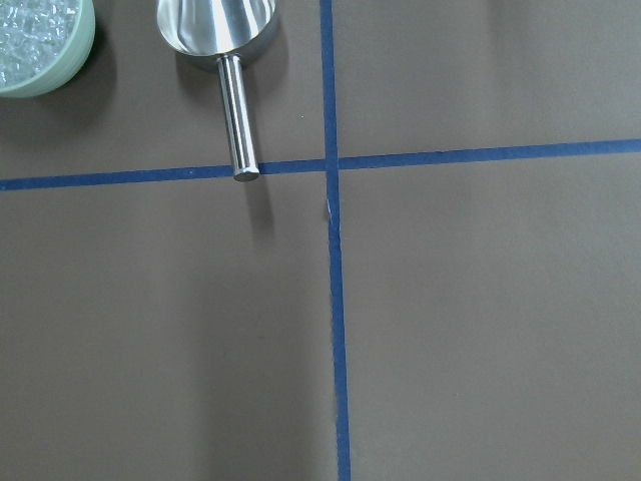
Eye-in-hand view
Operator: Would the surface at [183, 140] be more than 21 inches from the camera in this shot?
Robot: no
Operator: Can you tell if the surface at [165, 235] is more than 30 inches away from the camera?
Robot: no
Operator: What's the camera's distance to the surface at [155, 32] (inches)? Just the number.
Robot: 15.9
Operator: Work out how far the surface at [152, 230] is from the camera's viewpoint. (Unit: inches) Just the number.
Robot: 15.3
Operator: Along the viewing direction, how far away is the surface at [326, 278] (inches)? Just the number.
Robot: 14.7
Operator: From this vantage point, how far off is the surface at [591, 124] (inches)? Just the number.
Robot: 14.3
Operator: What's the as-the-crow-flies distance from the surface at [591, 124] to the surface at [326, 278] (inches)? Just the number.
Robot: 9.5
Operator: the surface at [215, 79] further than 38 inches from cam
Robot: no
